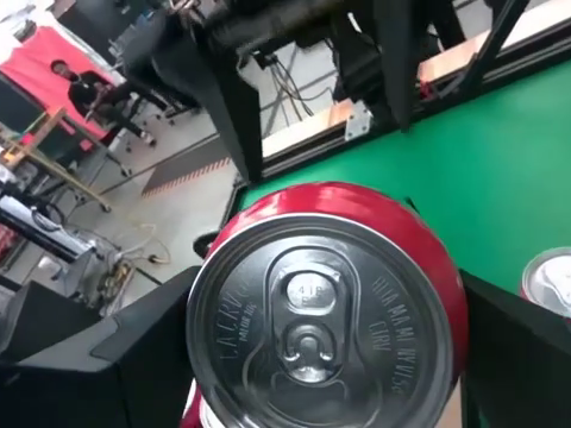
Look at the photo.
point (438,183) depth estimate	55 cm
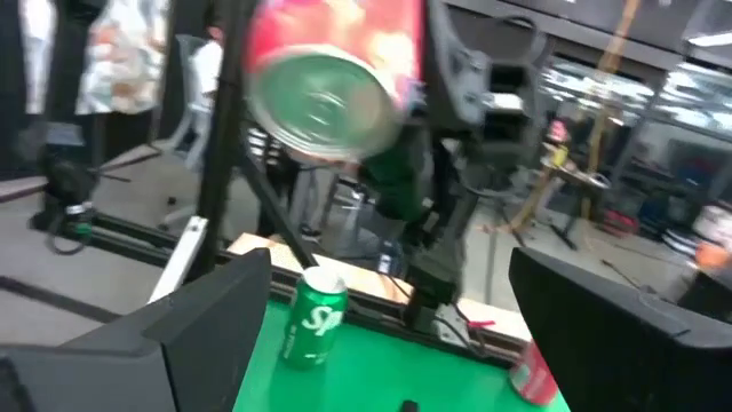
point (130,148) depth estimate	313 cm
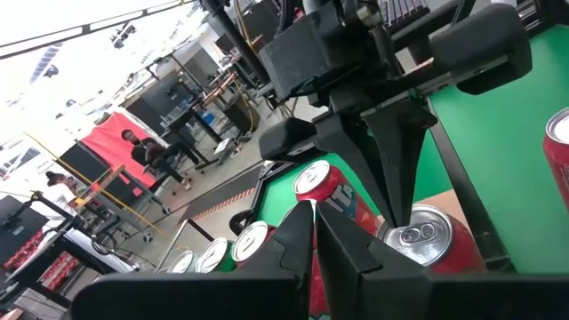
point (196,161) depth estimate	462 cm
